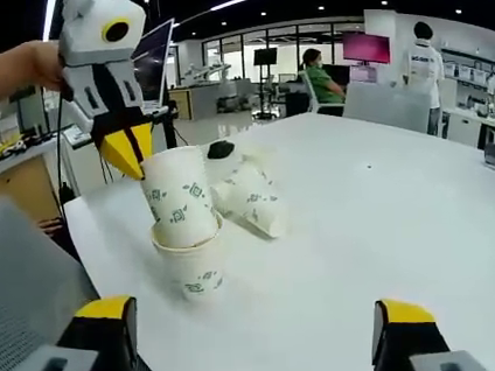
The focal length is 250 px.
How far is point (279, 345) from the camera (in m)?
0.195
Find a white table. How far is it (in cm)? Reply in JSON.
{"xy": [404, 233], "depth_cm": 32.9}
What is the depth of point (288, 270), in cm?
29.1
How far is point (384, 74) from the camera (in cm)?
373.8
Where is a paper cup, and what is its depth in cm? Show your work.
Position in the image: (180, 196)
Edges: (167, 149), (190, 247)
Span in the image = √((190 − 167)² + (247 − 149)²) = 101 px
Physical span ≈ 8.8 cm
Distance = focal length × physical span / span in the image = 250 × 8.8 / 101 = 21.8 cm
